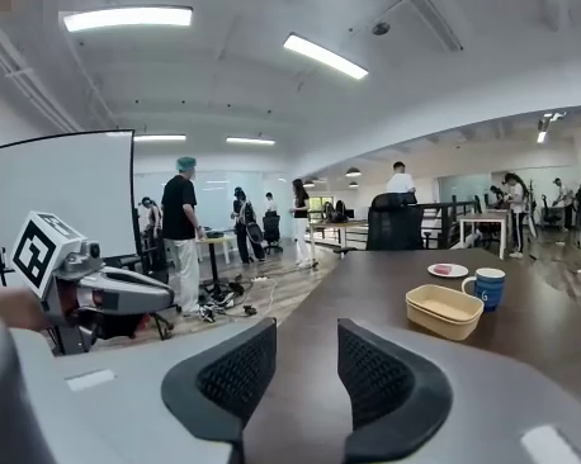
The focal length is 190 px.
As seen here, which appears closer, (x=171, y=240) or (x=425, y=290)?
(x=425, y=290)

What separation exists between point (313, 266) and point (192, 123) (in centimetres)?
453.7

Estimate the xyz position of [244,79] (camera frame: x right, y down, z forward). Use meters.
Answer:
(-0.956, -2.964, 3.069)

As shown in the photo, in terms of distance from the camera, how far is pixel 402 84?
2567 millimetres

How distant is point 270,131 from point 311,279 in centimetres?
451.1

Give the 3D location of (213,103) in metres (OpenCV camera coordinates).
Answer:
(-1.807, -2.912, 3.716)

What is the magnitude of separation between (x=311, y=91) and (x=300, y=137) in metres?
1.784

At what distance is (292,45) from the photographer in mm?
1506

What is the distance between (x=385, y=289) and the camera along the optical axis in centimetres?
59.0

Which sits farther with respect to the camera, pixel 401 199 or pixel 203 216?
pixel 203 216

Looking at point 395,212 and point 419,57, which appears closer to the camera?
point 395,212

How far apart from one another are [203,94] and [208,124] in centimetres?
110.1

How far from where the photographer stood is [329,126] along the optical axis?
4.325 metres

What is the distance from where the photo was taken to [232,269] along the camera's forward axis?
352.3 centimetres

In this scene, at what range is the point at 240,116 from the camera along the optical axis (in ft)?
13.609

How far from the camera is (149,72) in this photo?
232.3 cm

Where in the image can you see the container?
(445,311)

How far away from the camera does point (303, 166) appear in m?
5.441
